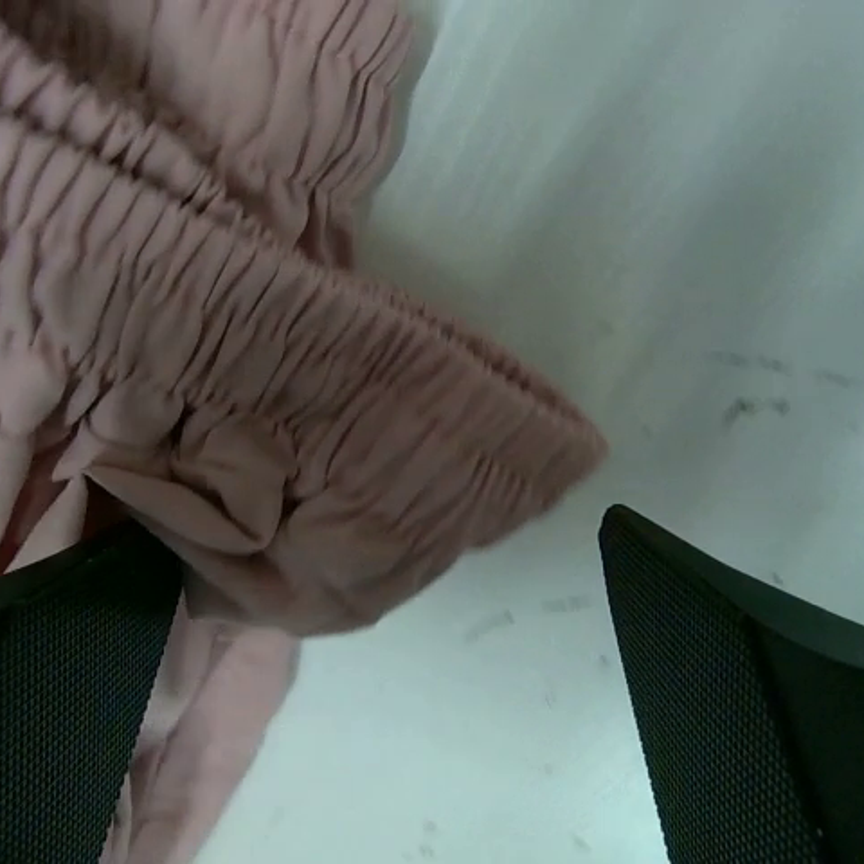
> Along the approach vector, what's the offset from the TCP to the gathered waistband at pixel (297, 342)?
Approx. 6 mm
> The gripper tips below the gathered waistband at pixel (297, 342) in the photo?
Yes
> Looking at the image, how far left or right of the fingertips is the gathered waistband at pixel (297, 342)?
Left: 15 mm
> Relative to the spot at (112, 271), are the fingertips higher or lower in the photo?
Lower
